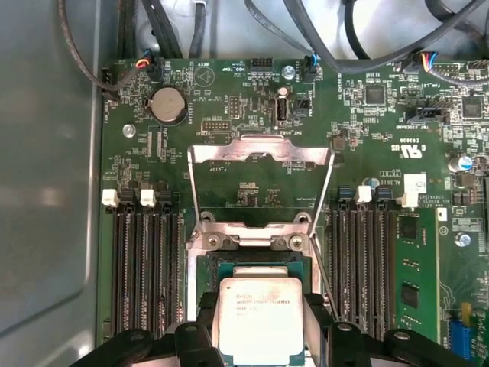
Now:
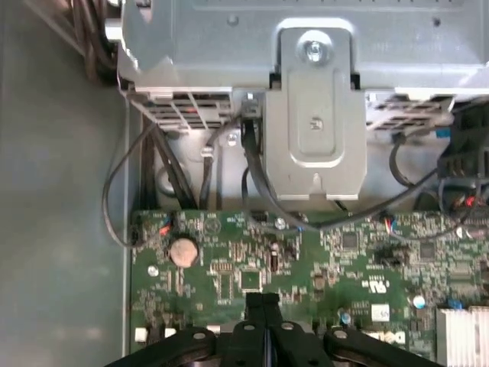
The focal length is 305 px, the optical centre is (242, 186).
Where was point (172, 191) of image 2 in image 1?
[156, 47]
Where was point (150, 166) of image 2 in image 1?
[130, 17]
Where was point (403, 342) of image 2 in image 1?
[444, 220]
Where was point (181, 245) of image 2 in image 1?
[165, 95]
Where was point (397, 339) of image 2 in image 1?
[437, 217]
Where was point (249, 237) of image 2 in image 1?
[250, 90]
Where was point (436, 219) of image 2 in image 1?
[482, 69]
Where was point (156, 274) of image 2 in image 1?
[133, 134]
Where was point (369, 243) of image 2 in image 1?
[399, 98]
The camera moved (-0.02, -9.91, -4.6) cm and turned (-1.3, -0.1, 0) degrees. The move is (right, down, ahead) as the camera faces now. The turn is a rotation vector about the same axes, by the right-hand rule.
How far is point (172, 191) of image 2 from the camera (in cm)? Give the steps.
In image 1: (156, 47)
Lens distortion: small
Corrected for the turn = (156, 47) rotated by (1.3, 0.1, 0) degrees = (156, 39)
Disparity in y = 39 − 191 = -152 px
Pixels from centre = 39 − 186 = -147 px
Depth = (focal length × move down − pixels from centre × move ahead) / disparity = (305 × (-9.91) − (-147) × (-4.6)) / (-152) = (-3022.55 − 676.2) / (-152) = -3698.75 / (-152) = 24.3 cm
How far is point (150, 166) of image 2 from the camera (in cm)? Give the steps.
In image 1: (130, 17)
Lens distortion: small
Corrected for the turn = (130, 17) rotated by (1.3, 0.1, 0) degrees = (129, 8)
Disparity in y = 8 − 166 = -158 px
Pixels from centre = 8 − 186 = -178 px
Depth = (focal length × move down − pixels from centre × move ahead) / disparity = (305 × (-9.91) − (-178) × (-4.6)) / (-158) = (-3022.55 − 818.8) / (-158) = -3841.35 / (-158) = 24.3 cm
